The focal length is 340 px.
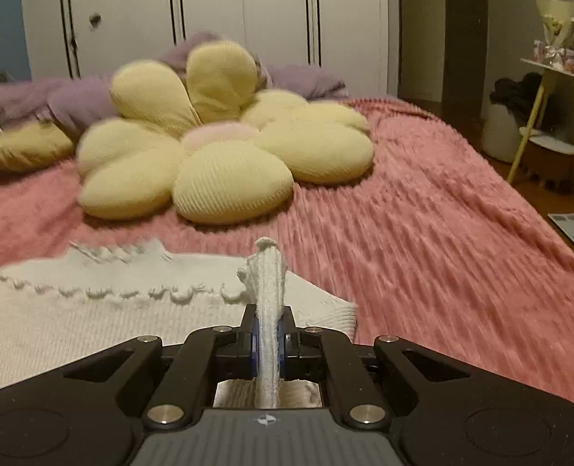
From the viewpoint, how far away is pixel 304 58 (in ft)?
6.04

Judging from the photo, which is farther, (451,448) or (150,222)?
(150,222)

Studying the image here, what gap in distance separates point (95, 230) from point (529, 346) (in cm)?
50.7

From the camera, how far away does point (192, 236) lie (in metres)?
0.38

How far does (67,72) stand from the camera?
182.2cm

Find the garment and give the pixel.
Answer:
(33,322)

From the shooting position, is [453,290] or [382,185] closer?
[453,290]

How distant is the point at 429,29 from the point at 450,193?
3.60 meters

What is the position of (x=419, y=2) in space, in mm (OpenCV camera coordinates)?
(1457, -2438, 2853)

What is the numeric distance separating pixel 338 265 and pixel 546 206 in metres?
1.73

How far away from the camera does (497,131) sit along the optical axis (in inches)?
71.54

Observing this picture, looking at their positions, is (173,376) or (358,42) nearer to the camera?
(173,376)

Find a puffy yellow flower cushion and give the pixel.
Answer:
(216, 138)

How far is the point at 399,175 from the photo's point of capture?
478 millimetres

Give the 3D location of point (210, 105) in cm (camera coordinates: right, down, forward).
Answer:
(-14.7, -25.0, 63.0)

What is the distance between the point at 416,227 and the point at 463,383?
12.71 inches

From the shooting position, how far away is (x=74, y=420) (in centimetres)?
4.7

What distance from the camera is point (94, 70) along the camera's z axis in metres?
1.83

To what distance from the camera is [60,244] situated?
38.9 centimetres
